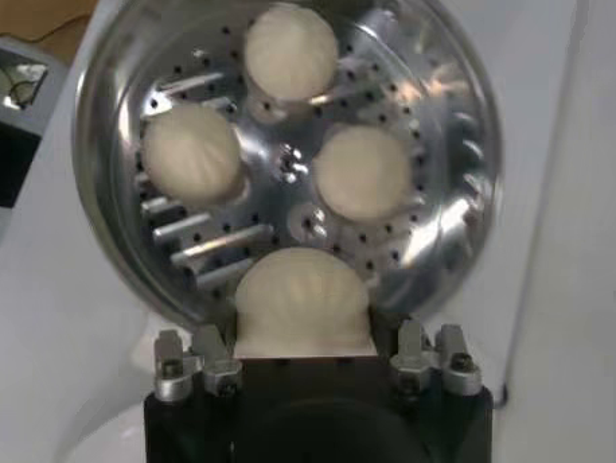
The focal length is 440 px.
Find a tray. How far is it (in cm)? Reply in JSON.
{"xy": [288, 217], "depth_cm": 35.9}
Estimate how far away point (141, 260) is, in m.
0.332
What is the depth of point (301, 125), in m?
0.367
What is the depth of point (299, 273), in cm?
23.1
